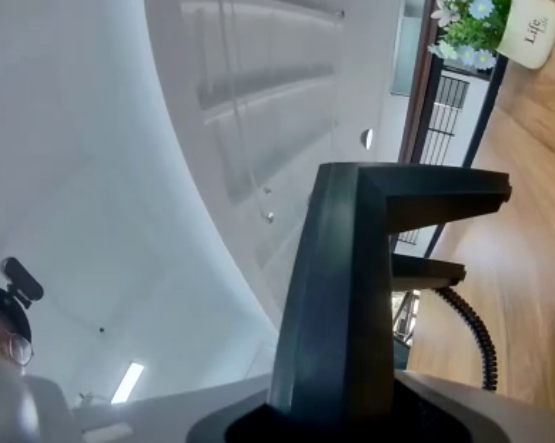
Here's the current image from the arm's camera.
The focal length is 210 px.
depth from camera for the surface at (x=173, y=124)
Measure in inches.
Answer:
approx. 53.1 inches
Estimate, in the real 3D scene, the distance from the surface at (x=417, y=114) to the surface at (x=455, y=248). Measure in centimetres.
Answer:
approx. 46.8 centimetres
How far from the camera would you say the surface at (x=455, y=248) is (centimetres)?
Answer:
approx. 45.5 centimetres
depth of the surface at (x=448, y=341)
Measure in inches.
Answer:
approx. 11.9 inches
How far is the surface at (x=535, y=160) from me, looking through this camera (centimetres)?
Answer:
approx. 17.0 centimetres
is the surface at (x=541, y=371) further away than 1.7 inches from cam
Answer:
yes
